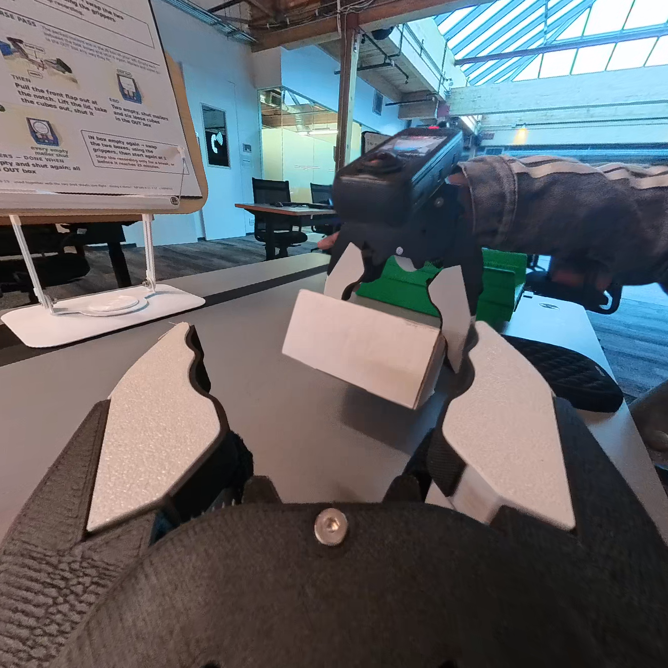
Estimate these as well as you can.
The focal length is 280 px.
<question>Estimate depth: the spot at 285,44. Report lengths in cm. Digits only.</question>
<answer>431.1</answer>
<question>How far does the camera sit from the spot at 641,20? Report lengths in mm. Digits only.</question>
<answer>4044</answer>
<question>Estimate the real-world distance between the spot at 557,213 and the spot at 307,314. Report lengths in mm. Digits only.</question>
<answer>254</answer>
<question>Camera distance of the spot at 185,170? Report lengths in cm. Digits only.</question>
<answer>44.5</answer>
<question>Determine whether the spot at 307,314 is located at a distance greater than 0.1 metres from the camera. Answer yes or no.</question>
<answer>yes</answer>
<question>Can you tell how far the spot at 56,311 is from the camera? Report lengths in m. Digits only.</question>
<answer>0.402</answer>
